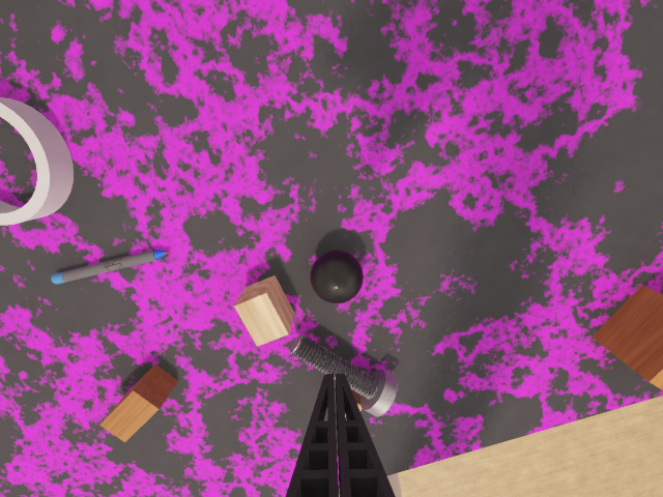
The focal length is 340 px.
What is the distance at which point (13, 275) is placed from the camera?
0.305 m

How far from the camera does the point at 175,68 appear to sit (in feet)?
0.828

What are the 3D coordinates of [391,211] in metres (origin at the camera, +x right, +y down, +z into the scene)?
(0.049, -0.030, 0.280)

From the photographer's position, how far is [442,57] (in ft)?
0.807

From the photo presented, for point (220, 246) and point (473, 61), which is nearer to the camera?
point (473, 61)

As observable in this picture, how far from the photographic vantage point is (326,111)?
0.259 metres

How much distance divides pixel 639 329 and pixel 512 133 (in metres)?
0.190

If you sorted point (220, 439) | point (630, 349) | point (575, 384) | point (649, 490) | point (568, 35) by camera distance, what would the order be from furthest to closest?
point (649, 490) → point (220, 439) → point (575, 384) → point (630, 349) → point (568, 35)

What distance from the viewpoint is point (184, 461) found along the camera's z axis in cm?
36.5

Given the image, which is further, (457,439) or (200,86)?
(457,439)

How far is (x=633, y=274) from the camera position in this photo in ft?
0.956

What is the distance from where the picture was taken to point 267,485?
1.222 feet

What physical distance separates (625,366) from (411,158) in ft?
0.920

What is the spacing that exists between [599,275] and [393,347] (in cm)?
18.6

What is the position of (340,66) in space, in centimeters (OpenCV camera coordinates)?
(0.6, -13.2, 24.9)

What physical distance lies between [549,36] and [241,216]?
0.860ft

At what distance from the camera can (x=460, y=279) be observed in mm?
296
